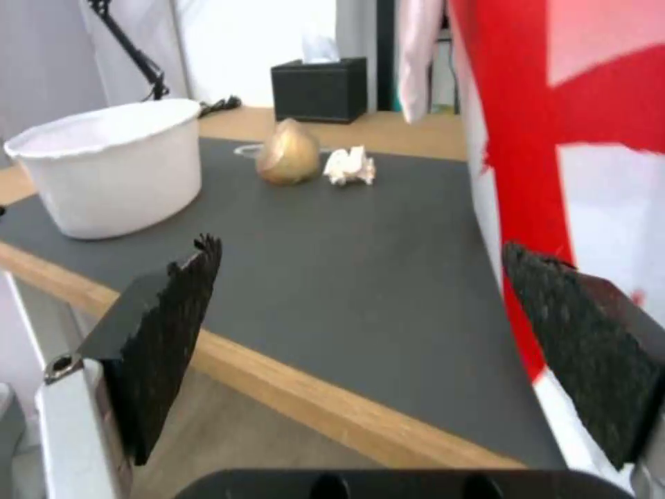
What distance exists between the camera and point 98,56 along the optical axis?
1242mm

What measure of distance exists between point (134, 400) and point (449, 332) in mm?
237

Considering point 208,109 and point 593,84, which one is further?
point 208,109

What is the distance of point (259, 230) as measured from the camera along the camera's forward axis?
41.1cm

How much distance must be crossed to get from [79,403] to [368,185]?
1.460 ft

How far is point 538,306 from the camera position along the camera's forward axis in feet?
0.332

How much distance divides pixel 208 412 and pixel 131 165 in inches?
39.45

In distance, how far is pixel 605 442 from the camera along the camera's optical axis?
0.262ft

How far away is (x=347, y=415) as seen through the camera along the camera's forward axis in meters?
0.222

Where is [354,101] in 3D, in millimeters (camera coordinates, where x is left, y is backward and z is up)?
(-46, -767, 256)

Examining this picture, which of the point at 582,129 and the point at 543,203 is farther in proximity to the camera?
the point at 543,203

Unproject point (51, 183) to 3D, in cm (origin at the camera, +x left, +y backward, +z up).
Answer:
(31.9, -37.8, 5.8)

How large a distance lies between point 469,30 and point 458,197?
25.8 cm

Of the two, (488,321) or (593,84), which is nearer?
(593,84)

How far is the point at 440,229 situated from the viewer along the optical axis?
38.5 cm

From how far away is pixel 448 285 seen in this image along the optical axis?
310 mm

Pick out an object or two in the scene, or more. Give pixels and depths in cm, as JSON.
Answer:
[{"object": "white round bowl", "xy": [107, 166], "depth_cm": 37.6}, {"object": "white-and-red takeout bag", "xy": [575, 152], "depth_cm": 14.5}, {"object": "crumpled white tissue", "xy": [351, 166], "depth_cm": 47.4}]

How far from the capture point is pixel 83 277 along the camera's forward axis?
0.364 meters
